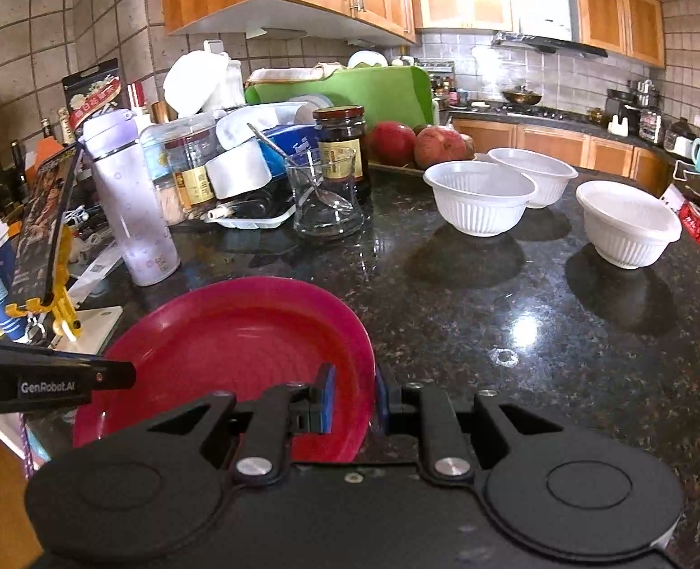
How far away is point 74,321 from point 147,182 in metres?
0.16

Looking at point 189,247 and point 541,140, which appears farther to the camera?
point 541,140

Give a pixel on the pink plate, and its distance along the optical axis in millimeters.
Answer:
(239, 348), 189 millimeters

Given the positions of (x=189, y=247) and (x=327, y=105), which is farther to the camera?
(x=327, y=105)

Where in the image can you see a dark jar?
(340, 142)

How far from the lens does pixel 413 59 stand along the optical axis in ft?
7.37

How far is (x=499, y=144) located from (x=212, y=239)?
2.39 m

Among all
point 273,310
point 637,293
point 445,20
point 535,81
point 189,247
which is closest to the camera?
point 273,310

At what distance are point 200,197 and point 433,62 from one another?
9.147 feet

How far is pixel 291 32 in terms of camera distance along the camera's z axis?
3.514 ft

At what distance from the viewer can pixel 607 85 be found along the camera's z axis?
188.0cm

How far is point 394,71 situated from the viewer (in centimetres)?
54.4

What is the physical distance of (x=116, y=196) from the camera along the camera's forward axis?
10.68 inches

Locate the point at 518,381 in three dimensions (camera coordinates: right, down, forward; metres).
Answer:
(0.107, 0.061, 0.188)

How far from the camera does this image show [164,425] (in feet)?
0.23

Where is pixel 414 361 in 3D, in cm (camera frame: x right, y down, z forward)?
(4.2, 5.1, 21.5)

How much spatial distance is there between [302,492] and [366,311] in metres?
0.21

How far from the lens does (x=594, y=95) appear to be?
2003 mm

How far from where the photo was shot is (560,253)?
0.979 feet
